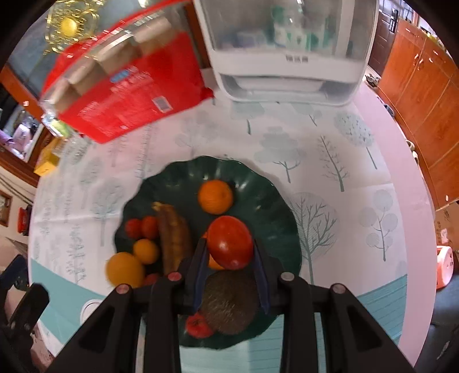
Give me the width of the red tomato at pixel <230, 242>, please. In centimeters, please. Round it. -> 3 centimeters
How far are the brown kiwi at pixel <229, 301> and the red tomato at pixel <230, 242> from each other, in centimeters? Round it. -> 7 centimeters
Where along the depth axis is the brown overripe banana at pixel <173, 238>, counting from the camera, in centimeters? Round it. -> 18 centimeters
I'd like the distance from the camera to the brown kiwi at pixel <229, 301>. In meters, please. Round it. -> 0.13 meters
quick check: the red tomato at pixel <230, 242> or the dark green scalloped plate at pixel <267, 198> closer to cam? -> the red tomato
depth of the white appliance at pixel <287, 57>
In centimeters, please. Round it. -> 17 centimeters
